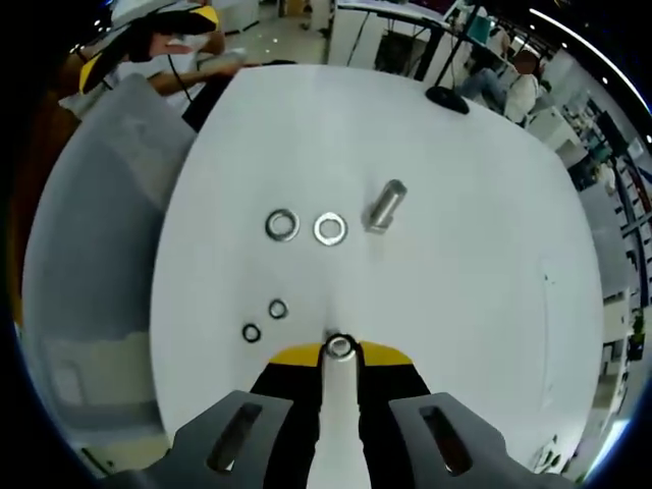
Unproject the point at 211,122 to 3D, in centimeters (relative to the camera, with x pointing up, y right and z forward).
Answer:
(20.4, -19.8, 26.4)

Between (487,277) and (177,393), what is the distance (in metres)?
0.393

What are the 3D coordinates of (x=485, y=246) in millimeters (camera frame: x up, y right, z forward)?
(4, 205, 241)

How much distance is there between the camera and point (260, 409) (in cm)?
5.5

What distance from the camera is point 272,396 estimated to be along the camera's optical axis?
63 millimetres

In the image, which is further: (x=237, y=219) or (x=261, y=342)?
(x=237, y=219)

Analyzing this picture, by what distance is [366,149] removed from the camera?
0.875 ft

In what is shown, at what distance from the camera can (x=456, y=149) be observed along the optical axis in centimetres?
29.8

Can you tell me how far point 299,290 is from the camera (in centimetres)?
19.9

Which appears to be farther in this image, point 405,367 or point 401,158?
point 401,158

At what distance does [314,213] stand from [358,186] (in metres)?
0.062

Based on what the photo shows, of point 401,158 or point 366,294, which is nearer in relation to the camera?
point 366,294

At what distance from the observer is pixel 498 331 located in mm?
205

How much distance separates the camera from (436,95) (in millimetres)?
333

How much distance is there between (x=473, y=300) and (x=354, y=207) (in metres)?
0.181

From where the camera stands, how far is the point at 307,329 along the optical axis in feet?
0.618

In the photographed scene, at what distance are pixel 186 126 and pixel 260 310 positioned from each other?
298 millimetres
